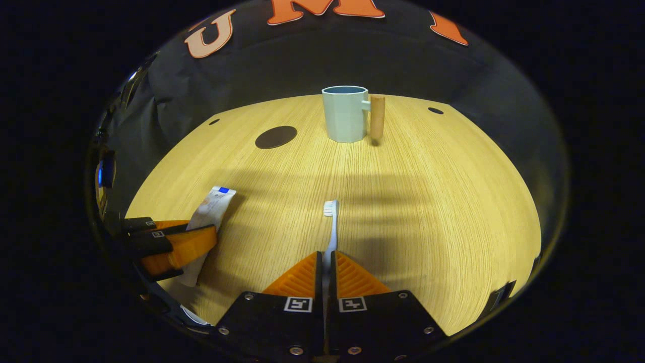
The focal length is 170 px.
Prompt: How far does the camera sit from the spot at pixel (x=460, y=174)?
Response: The depth at the spot at pixel (x=460, y=174) is 8.1 inches.

Prompt: How far does the camera sit from the pale blue cup at (x=344, y=114)?
Response: The depth at the pale blue cup at (x=344, y=114) is 9.4 inches.

Prompt: How far does the camera sit from the spot at pixel (x=343, y=88)?
Response: The depth at the spot at pixel (x=343, y=88) is 9.6 inches.

Prompt: How far does the camera sit from the spot at pixel (x=313, y=263)?
Response: The depth at the spot at pixel (x=313, y=263) is 4.7 inches.

